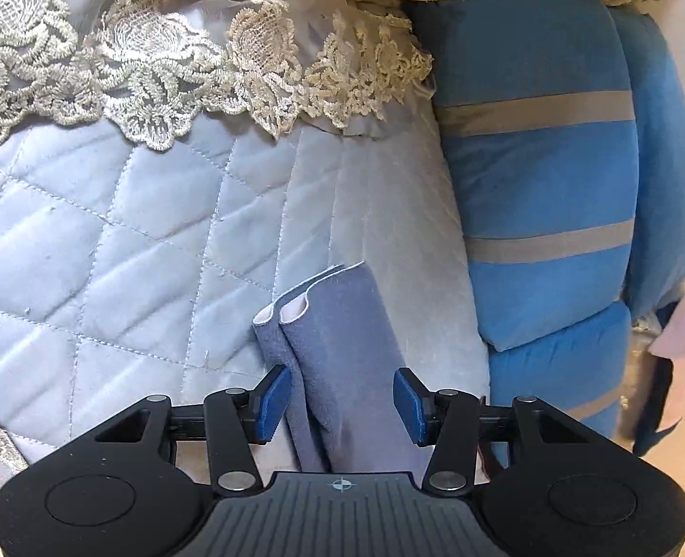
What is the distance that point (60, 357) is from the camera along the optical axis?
0.309 feet

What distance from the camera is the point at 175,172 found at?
0.13m

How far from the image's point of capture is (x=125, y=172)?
0.11 metres

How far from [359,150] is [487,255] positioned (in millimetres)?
325

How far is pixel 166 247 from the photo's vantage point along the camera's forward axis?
13.0 centimetres

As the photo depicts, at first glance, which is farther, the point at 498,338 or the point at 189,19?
the point at 498,338

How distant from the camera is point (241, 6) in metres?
0.14

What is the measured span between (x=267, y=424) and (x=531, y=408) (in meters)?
0.08

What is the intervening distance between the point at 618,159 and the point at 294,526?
0.59 metres

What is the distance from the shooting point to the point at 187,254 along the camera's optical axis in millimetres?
138

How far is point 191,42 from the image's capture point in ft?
0.41

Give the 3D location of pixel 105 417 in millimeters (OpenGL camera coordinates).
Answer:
(-89, -51, -104)

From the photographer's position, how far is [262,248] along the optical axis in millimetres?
176

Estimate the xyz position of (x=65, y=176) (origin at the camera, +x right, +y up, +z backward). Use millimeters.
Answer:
(-99, 38, -95)

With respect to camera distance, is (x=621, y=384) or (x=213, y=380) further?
(x=621, y=384)

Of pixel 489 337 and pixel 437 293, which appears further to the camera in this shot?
pixel 489 337

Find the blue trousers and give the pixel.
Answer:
[339,334]

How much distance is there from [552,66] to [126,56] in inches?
18.50
